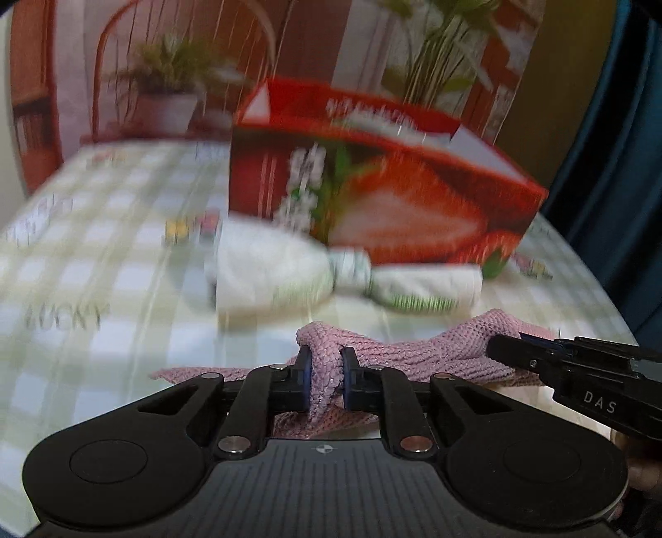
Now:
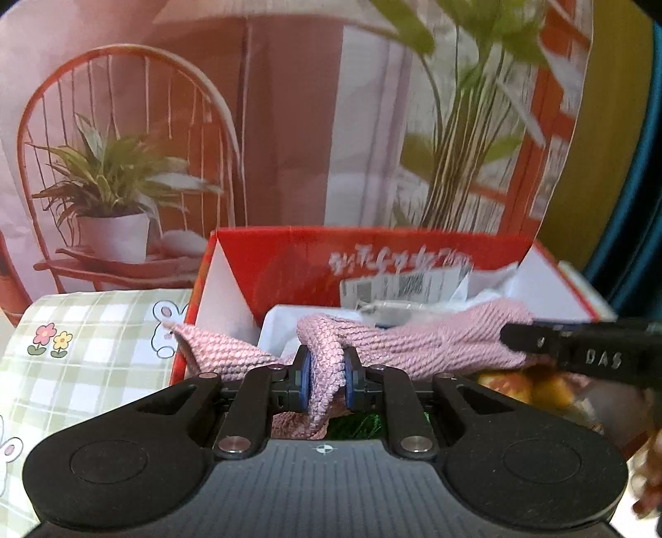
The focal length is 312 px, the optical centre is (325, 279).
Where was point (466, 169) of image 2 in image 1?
[427, 95]
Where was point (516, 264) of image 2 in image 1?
[449, 135]
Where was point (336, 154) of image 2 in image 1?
[338, 72]
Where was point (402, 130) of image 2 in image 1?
[384, 62]
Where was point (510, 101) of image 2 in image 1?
[464, 54]
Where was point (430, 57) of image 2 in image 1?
[409, 19]
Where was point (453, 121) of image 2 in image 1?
[419, 61]
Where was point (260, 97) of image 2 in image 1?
[295, 29]
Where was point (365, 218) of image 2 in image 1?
hidden
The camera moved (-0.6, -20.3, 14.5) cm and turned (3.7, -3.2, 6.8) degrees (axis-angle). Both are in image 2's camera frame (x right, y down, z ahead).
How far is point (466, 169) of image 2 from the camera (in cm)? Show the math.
In image 1: (427, 95)
Lens distortion: too large to triangulate
Depth ≈ 38.3 cm
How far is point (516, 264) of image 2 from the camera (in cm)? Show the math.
In image 1: (449, 135)
Lens distortion: too large to triangulate
Depth ≈ 27.5 cm
